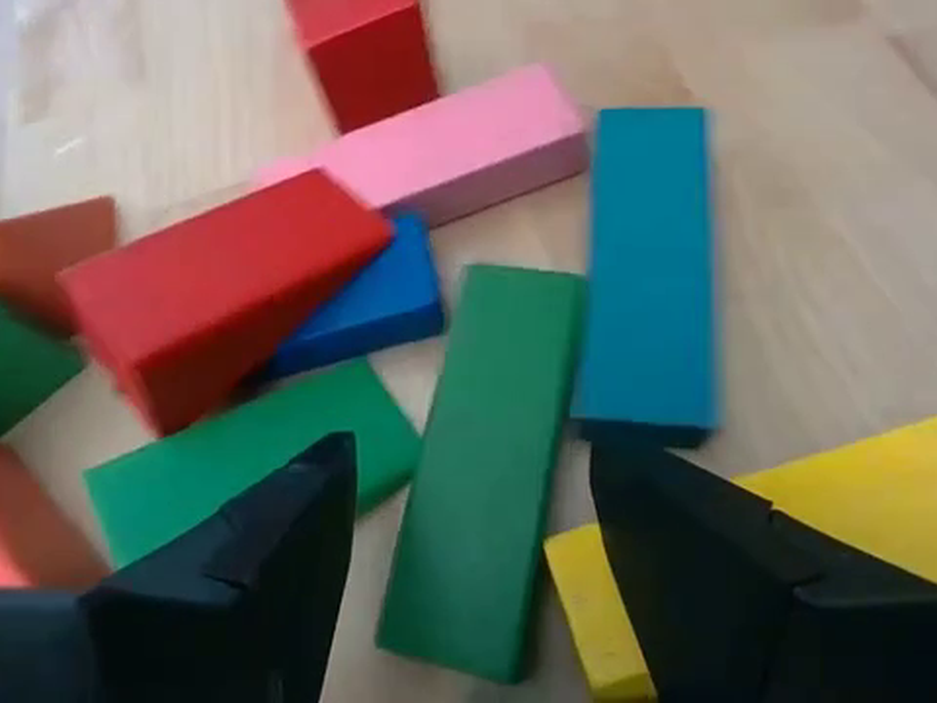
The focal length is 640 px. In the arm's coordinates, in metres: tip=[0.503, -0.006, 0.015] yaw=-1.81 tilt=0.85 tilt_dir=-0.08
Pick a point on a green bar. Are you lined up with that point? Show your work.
Green bar: at (485, 467)
Where the gripper would land, going straight down: (478, 472)
Gap right in the image ≈ 0.001 m
Gap up in the image ≈ 0.000 m
Image right, in the arm's axes = (cos(yaw), sin(yaw)) = (cos(-1.81), sin(-1.81)) = (-0.237, -0.972)
Image up, in the arm's axes = (-sin(yaw), cos(yaw)) = (0.972, -0.237)
Move = gap right × image right + gap up × image up = 0.001 × (-0.237, -0.972) + 0.000 × (0.972, -0.237) = (0.000, -0.001) m
New position = tip + move = (0.503, -0.006) + (0.000, -0.001) = (0.503, -0.007) m
Length of the move = √(0.000² + (-0.001)²) = 0.001 m
Lined up (within 0.02 m)? 0.001 < 0.02, so yes
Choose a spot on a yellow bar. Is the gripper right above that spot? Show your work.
Yellow bar: at (885, 508)
Where the gripper would land, going straight down: (478, 472)
Gap right in the image ≈ 0.063 m
Gap up in the image ≈ -0.010 m
Image right, in the arm's axes = (cos(yaw), sin(yaw)) = (cos(-1.81), sin(-1.81)) = (-0.237, -0.972)
Image up, in the arm's axes = (-sin(yaw), cos(yaw)) = (0.972, -0.237)
Move = gap right × image right + gap up × image up = 0.063 × (-0.237, -0.972) + (-0.010) × (0.972, -0.237) = (-0.025, -0.059) m
New position = tip + move = (0.503, -0.006) + (-0.025, -0.059) = (0.478, -0.065) m
Length of the move = √((-0.025)² + (-0.059)²) = 0.064 m
Lined up (within 0.02 m)? 0.064 ≥ 0.02, so no
